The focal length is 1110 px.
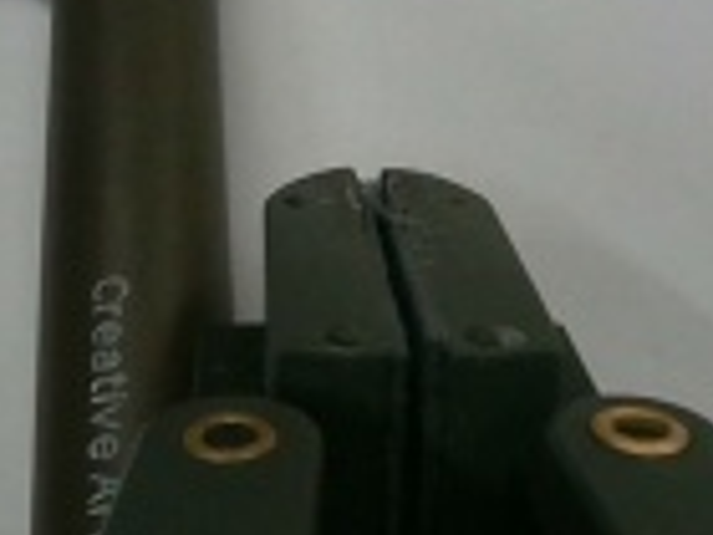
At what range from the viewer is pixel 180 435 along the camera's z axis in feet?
0.236

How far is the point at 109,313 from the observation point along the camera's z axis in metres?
0.090

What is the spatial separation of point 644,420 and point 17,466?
0.218 ft

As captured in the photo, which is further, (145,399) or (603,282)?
(603,282)

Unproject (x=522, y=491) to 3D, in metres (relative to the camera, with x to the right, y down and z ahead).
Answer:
(0.012, 0.016, 0.079)

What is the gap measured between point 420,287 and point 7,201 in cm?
6.2

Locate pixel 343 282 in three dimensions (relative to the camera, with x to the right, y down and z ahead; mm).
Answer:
(-1, 1, 88)

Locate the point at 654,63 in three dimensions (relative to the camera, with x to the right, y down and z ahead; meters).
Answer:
(0.033, -0.023, 0.127)

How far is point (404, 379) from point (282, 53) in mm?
65

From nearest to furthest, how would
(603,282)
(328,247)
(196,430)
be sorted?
(196,430) → (328,247) → (603,282)

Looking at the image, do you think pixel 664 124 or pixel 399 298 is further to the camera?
pixel 664 124

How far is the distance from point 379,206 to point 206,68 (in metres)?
0.029

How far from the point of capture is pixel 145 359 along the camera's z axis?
8.8 centimetres

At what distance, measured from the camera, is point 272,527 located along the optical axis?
0.209 feet

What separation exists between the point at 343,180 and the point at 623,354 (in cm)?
3.3

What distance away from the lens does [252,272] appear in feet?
0.349

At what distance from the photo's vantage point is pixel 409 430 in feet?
0.266

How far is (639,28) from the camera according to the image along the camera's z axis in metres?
0.129

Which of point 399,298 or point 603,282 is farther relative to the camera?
point 603,282

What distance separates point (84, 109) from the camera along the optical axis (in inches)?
4.44

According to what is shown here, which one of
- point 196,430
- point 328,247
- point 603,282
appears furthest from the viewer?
point 603,282

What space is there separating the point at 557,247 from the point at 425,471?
0.147 ft

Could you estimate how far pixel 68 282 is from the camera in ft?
0.306
